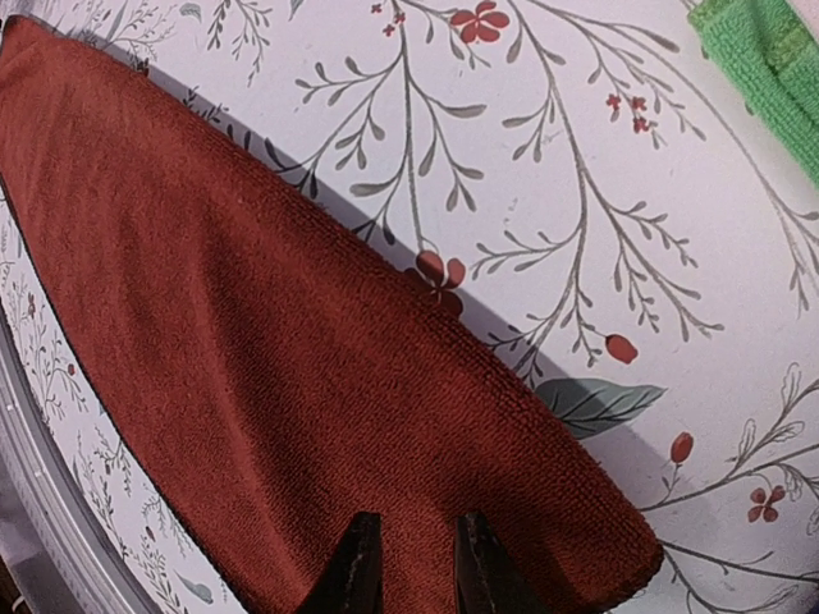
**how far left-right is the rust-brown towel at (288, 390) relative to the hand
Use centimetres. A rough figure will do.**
Roughly 4 centimetres to the left for the rust-brown towel at (288, 390).

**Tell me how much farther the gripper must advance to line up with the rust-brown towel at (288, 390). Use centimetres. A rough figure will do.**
Roughly 4 centimetres ahead of the tips.

